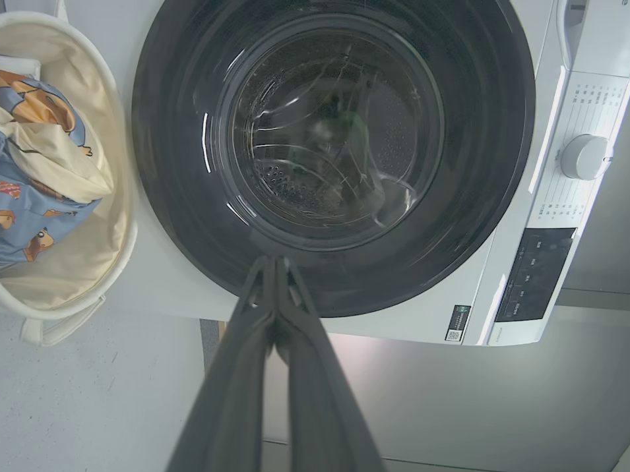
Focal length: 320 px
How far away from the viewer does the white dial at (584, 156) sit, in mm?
386 mm from the camera.

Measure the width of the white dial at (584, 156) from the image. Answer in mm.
That'd be about 56 mm.

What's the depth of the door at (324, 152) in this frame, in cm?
Roughly 45.9 cm.

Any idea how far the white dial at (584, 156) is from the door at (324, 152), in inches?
Close to 12.7 in.

